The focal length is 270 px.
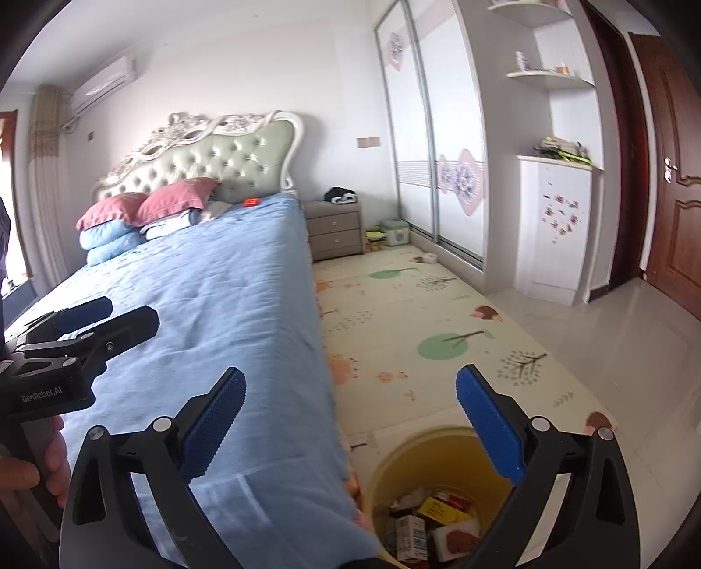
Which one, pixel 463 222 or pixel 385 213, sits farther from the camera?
pixel 385 213

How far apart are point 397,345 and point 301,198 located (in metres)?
1.584

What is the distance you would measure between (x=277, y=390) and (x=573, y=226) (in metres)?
1.384

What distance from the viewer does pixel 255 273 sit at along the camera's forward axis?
51.0cm

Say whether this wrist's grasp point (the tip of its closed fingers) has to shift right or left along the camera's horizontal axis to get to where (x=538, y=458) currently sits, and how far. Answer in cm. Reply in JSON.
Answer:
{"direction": "right", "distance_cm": 5.1}

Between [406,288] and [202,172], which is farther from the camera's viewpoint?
[202,172]

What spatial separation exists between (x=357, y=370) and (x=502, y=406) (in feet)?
2.955

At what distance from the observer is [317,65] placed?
1.629m

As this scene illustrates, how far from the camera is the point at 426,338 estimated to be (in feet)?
3.451

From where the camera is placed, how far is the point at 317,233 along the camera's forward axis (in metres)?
1.909

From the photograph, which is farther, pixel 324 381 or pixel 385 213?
pixel 385 213

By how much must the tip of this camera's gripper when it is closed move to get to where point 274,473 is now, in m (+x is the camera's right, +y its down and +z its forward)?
(-0.052, 0.086, 0.020)

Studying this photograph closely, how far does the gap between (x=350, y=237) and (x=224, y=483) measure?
6.289ft

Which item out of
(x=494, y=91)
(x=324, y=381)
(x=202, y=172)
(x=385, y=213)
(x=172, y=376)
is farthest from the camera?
(x=385, y=213)

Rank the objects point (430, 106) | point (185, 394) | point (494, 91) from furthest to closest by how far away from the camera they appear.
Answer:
point (430, 106) > point (494, 91) > point (185, 394)

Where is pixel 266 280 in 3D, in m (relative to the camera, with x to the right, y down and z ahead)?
(-0.150, -0.025, 0.475)

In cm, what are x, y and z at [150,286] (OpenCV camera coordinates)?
(-50.9, -2.2, 55.4)

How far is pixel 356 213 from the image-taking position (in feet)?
6.199

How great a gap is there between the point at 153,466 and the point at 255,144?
220.0 centimetres

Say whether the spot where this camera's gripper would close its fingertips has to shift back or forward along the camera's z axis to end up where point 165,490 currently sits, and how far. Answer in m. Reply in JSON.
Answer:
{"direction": "back", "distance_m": 0.090}

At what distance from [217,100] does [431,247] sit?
83.06 inches

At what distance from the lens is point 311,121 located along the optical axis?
6.071 feet

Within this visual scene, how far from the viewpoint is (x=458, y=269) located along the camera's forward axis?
151.3cm

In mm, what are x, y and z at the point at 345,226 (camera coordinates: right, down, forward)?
(-30, -496, 1922)

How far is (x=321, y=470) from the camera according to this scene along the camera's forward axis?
7.61 inches

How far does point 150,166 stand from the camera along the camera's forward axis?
1621 mm

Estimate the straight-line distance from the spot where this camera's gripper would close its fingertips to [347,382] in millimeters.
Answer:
811
